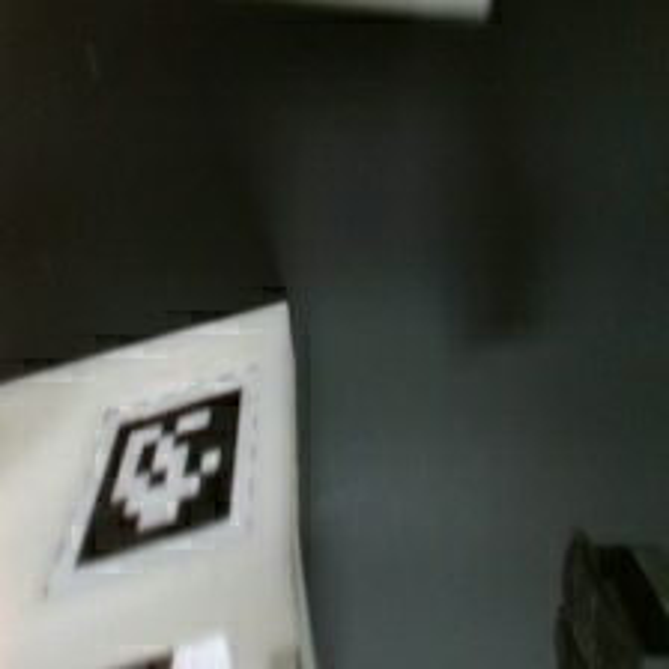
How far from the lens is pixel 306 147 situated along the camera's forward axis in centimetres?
10.3
